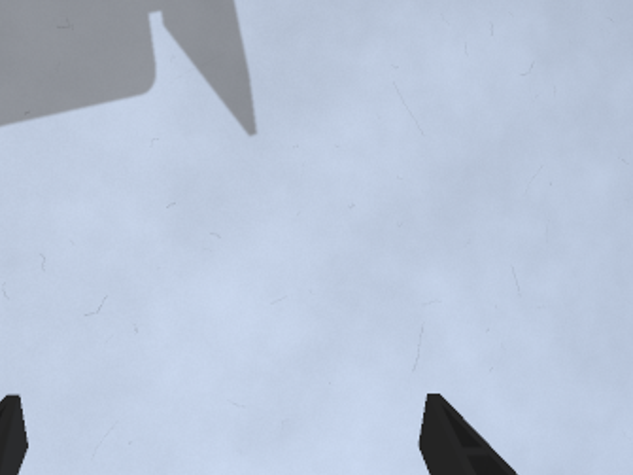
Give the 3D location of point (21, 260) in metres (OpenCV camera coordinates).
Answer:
(-0.100, 0.008, 0.179)

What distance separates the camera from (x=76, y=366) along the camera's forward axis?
190 mm

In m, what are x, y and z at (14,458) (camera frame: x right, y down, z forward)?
(-0.068, 0.050, 0.123)

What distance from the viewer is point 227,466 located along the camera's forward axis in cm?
21.6

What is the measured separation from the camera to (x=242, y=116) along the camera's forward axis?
0.205 metres

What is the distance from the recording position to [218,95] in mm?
201

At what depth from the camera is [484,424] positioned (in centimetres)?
25.9

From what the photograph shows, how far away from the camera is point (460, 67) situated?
0.787 ft

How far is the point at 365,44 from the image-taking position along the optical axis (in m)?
0.222

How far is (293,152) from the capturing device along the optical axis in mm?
214

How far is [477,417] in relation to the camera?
0.844 feet
